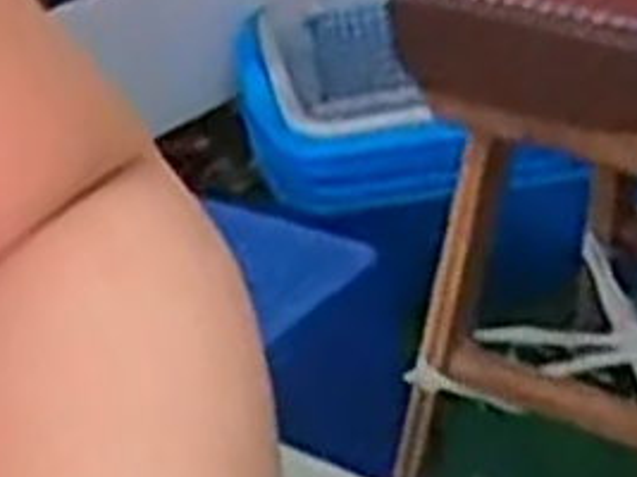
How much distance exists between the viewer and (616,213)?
1675 millimetres

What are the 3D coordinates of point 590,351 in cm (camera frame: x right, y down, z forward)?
(24.7, 10.3, 158.6)

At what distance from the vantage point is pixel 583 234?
1697mm

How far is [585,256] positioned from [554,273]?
2.50 inches

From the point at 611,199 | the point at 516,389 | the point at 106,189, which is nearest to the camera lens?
the point at 106,189

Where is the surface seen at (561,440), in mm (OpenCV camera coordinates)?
(254, 211, 1825)

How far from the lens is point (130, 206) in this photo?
33.7 centimetres

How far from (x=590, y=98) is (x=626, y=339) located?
1.189 feet

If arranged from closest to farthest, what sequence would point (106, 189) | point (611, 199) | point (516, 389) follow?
point (106, 189) < point (516, 389) < point (611, 199)

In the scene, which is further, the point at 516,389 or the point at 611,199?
the point at 611,199

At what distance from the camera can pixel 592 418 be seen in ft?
4.716

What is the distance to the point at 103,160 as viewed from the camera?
1.111 ft

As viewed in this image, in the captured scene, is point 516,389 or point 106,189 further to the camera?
point 516,389

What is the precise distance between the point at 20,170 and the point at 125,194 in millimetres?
23

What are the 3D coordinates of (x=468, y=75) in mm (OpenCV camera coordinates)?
(113, -122, 1316)

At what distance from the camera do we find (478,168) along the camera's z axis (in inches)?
55.21

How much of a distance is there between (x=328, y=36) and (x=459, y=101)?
0.871 m

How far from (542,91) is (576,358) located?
391 mm

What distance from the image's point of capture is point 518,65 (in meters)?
1.288

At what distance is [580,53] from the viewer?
1.263 m

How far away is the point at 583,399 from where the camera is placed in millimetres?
1425

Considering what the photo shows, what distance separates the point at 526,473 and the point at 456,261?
0.434 meters
